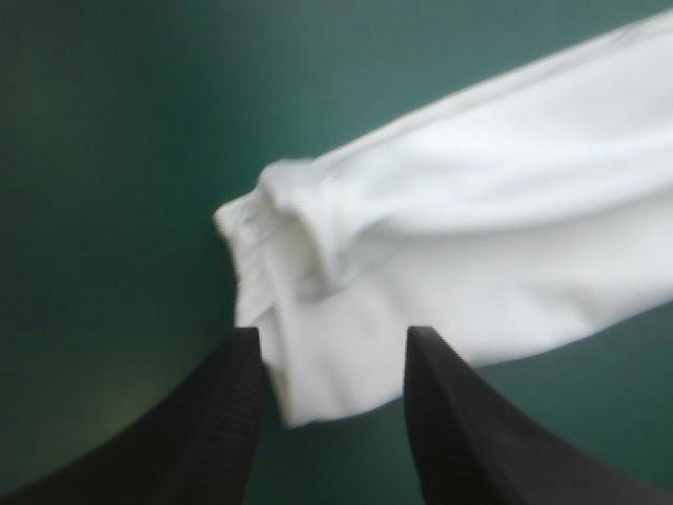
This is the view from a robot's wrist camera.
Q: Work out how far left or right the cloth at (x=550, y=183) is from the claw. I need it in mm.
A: 101 millimeters right
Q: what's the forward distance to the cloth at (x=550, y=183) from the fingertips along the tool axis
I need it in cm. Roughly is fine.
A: About 13 centimeters
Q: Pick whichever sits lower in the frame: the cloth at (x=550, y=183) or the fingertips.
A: The fingertips
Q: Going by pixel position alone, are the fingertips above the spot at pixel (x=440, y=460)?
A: Yes
